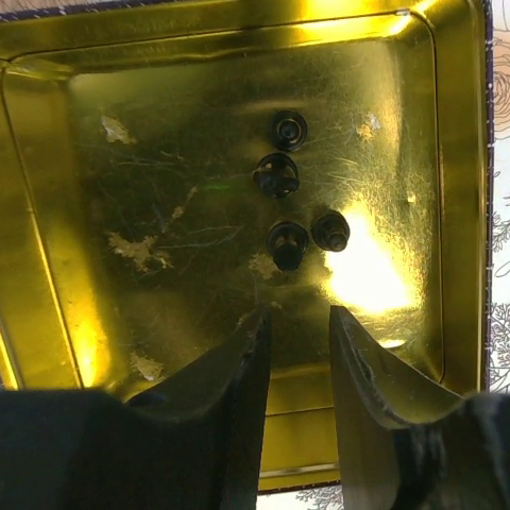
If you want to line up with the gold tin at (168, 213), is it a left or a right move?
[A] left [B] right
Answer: [A] left
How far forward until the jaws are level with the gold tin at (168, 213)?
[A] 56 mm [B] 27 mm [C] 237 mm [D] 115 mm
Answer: [A] 56 mm
